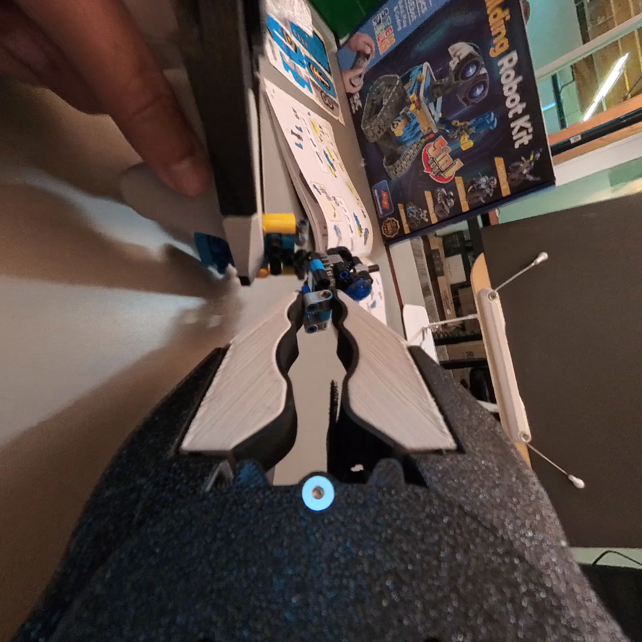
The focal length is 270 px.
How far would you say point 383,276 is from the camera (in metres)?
0.429

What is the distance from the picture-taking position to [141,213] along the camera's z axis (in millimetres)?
123

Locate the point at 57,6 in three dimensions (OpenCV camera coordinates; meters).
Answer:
(-0.064, -0.076, 0.065)

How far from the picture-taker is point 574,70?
3.103 m

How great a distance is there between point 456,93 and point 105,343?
46.9cm

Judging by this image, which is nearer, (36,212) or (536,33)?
(36,212)

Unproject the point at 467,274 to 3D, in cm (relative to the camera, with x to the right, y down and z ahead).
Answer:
(202.1, -64.3, 371.3)

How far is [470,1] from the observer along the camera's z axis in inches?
12.69

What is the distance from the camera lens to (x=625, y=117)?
1009 millimetres

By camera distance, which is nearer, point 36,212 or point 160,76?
point 160,76

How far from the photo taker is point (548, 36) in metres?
2.768

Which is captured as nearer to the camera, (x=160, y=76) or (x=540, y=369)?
(x=160, y=76)

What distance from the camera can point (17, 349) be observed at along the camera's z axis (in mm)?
101

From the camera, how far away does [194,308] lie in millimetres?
161

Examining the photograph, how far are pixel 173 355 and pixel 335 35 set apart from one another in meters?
0.582

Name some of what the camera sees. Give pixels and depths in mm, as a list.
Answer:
- yellow assembly (278, 224): 149 mm
- geared assembly (318, 309): 138 mm
- kit box (444, 114): 363 mm

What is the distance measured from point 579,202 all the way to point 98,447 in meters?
4.472

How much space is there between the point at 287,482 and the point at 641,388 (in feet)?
1.483
